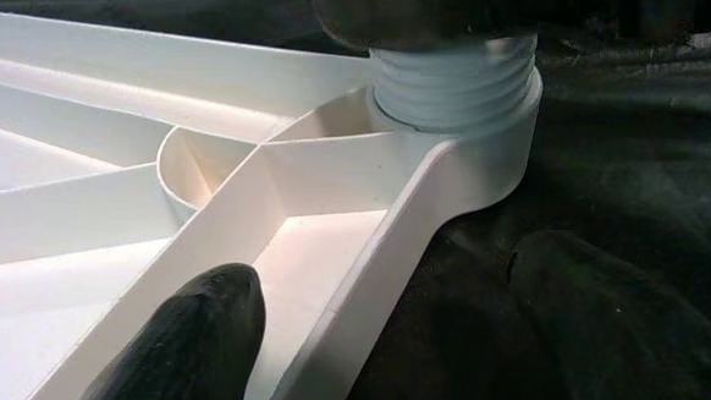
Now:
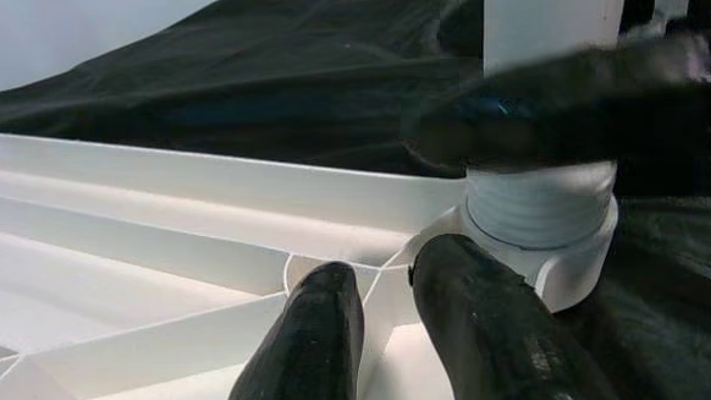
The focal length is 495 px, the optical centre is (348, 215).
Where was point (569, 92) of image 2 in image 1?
on the gripper
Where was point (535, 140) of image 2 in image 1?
on the gripper
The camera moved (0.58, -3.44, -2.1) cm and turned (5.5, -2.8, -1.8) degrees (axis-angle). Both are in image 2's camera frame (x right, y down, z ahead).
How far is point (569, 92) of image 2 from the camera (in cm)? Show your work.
Match in image 1: it moves with the camera, so can't triangulate
Depth ≈ 10.0 cm
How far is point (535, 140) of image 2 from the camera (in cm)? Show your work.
Match in image 1: it moves with the camera, so can't triangulate
Depth ≈ 10.5 cm
